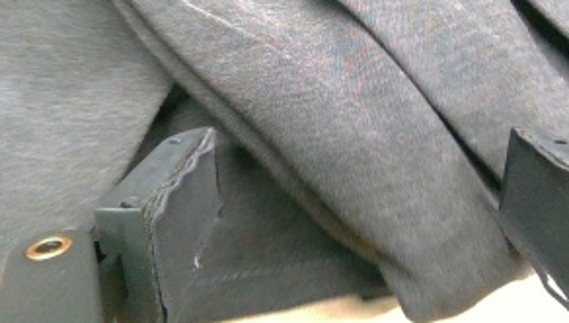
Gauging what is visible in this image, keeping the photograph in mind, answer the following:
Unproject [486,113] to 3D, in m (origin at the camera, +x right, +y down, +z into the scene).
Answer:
(0.056, -0.013, 0.111)

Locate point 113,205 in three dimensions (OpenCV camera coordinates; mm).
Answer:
(-27, 7, 70)

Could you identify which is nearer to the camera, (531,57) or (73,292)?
(73,292)

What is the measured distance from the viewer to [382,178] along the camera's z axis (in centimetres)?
9.8

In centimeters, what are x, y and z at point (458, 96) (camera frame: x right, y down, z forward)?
(4.8, -1.8, 11.2)

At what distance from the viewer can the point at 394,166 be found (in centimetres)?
9.9

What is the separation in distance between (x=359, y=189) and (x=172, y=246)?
0.140ft

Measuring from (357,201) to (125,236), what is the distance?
50 mm

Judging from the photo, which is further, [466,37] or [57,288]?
[466,37]

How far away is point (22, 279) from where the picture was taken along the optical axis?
0.062 meters

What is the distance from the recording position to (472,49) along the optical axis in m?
0.117

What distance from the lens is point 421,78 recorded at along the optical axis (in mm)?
113

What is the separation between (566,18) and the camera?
12.7 centimetres

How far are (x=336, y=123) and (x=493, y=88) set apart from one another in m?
0.050

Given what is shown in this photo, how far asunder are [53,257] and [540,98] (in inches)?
4.77

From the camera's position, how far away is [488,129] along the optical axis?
0.361 feet

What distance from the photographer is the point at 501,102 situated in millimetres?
112

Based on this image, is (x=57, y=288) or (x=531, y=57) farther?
(x=531, y=57)

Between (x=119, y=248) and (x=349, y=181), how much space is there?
0.163ft

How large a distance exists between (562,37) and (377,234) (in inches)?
3.70

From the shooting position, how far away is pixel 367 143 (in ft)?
0.326
